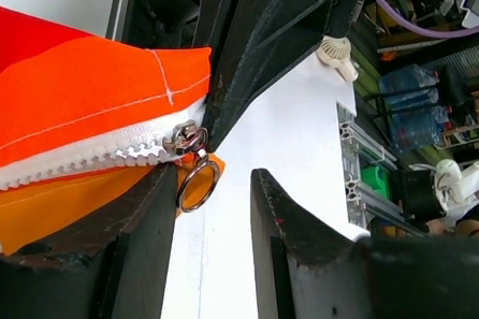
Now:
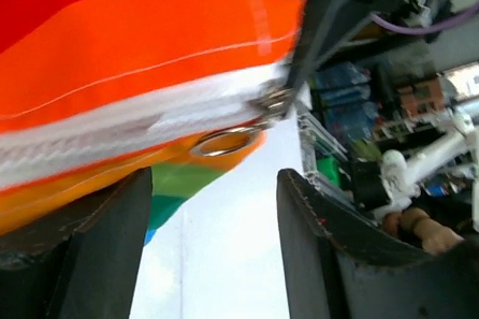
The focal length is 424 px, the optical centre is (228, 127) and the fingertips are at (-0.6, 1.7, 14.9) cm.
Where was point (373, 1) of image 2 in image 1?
[323, 29]
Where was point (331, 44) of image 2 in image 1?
[269, 78]
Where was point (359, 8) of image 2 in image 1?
[307, 36]
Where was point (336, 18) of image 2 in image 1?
[277, 51]
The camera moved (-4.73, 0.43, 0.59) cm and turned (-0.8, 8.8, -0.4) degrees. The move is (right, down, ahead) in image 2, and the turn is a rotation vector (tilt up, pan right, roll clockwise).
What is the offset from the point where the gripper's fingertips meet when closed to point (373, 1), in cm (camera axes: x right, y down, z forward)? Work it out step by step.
In image 1: (323, 29)
Lens distortion: small
With the camera's turn undone = (323, 29) rotated by (0.8, -8.8, 0.4) degrees = (257, 25)
Shift in x = 257 - 373 = -116 px
Pixels from centre = 257 - 228 = 29 px
Depth = (focal length * move right - pixels from centre * move ahead) / shift = (424 * (-4.73) - 29 * 0.59) / (-116) = (-2005.52 - 17.11) / (-116) = -2022.63 / (-116) = 17.4 cm
Right of the camera = (x - centre x) * depth / focal length = (373 - 228) * 17.4 / 424 = 6.0 cm
Down from the camera = (y - centre y) * depth / focal length = (1 - 127) * 17.4 / 424 = -5.2 cm
Offset = (right, down, depth) - fingertips = (6.0, -5.2, 17.4) - (-0.6, 1.7, 14.9) = (6.6, -6.9, 2.5) cm
Is that point where the fingertips would close? no
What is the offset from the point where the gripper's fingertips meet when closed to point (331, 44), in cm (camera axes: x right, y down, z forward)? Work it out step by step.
In image 1: (269, 78)
Lens distortion: small
With the camera's turn undone = (269, 78) rotated by (0.8, -8.8, 0.4) degrees = (204, 72)
Shift in x = 204 - 331 = -127 px
Pixels from centre = 204 - 228 = -24 px
Depth = (focal length * move right - pixels from centre * move ahead) / shift = (424 * (-4.73) - (-24) * 0.59) / (-127) = (-2005.52 - (-14.16)) / (-127) = -1991.36 / (-127) = 15.7 cm
Right of the camera = (x - centre x) * depth / focal length = (331 - 228) * 15.7 / 424 = 3.8 cm
Down from the camera = (y - centre y) * depth / focal length = (44 - 127) * 15.7 / 424 = -3.1 cm
Offset = (right, down, depth) - fingertips = (3.8, -3.1, 15.7) - (-0.6, 1.7, 14.9) = (4.4, -4.8, 0.8) cm
Is that point where the fingertips would close? no
